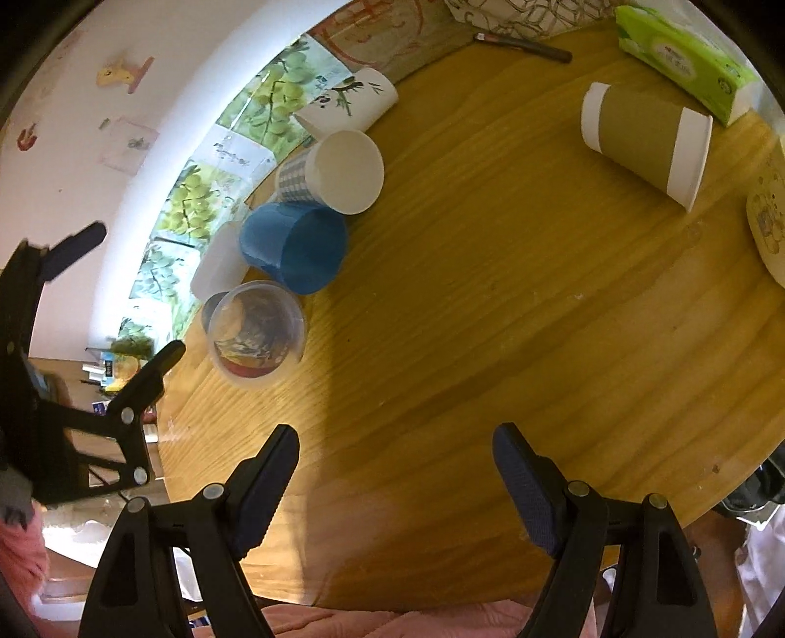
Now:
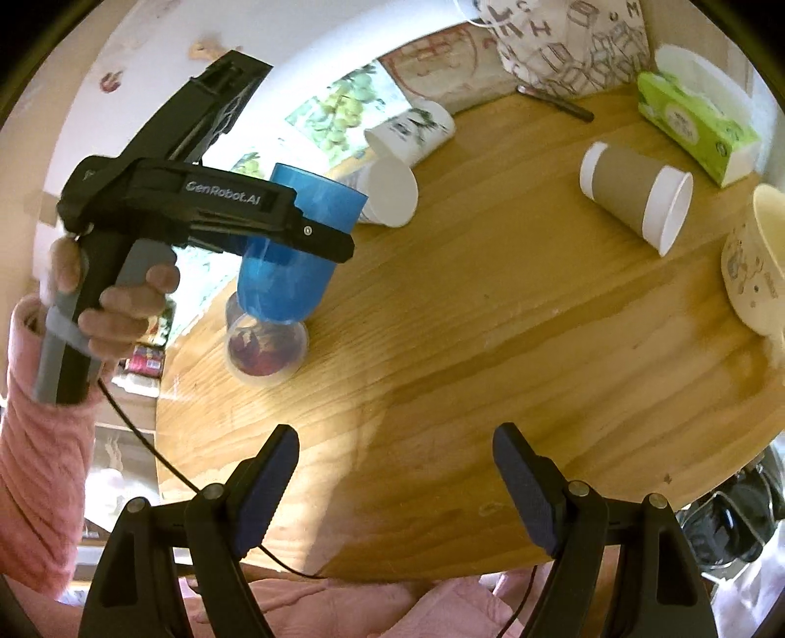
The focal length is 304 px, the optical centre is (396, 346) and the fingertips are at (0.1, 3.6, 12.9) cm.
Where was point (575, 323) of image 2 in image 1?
[604, 308]
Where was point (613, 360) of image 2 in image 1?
[651, 348]
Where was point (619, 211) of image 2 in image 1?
[634, 163]
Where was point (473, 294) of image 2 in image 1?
[474, 287]
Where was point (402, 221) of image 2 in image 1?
[365, 205]
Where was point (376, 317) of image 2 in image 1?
[364, 330]
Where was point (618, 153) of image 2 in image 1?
[624, 94]
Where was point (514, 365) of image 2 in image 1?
[538, 370]
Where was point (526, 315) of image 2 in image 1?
[544, 306]
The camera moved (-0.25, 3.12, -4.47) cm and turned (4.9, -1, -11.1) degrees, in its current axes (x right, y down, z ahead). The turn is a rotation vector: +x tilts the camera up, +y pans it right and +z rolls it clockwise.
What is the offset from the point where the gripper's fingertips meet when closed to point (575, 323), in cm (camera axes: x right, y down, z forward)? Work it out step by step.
Match in image 1: (604, 308)
Lens distortion: too large to triangulate
Depth: about 19.2 cm
Right of the camera: about 12.9 cm
Down from the camera: about -1.7 cm
From the fingertips = (right, down, depth) - fingertips = (12.9, -1.7, 19.2) - (0.1, 3.6, 12.9) = (12.8, -5.3, 6.3) cm
Between the fingers? no
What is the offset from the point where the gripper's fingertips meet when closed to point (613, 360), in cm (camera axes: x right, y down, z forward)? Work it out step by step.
Match in image 1: (651, 348)
Lens distortion: too large to triangulate
Depth: about 17.3 cm
Right of the camera: about 15.1 cm
Down from the camera: about 1.0 cm
From the fingertips = (right, down, depth) - fingertips = (15.1, 1.0, 17.3) - (0.1, 3.6, 12.9) = (15.0, -2.6, 4.4) cm
Between the fingers? no
